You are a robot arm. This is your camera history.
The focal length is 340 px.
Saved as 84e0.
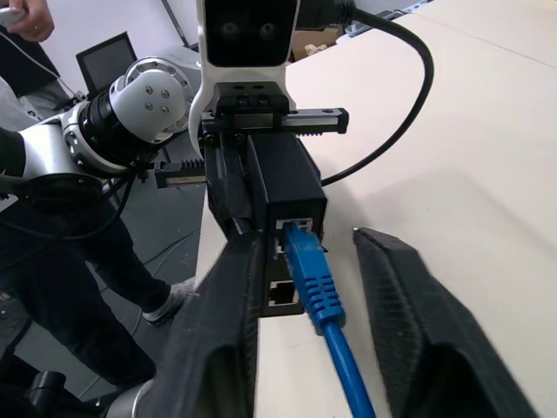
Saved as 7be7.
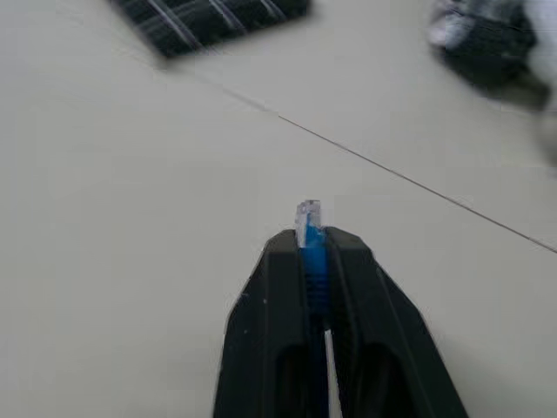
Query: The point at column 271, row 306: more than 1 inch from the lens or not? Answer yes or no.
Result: Yes.
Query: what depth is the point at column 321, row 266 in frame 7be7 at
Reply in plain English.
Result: The camera sees the point at column 321, row 266 in frame 7be7 at a depth of 3.1 inches.
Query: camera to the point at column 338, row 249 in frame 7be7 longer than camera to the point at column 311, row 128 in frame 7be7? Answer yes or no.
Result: No.
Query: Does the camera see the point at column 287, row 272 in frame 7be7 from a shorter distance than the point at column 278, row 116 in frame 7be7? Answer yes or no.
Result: Yes.
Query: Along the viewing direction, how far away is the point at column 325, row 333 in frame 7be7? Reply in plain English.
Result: Relative to the camera, the point at column 325, row 333 in frame 7be7 sits at a depth of 3.0 inches.
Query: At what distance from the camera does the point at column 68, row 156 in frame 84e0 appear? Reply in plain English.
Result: Measured from the camera, the point at column 68, row 156 in frame 84e0 is 11.0 inches away.
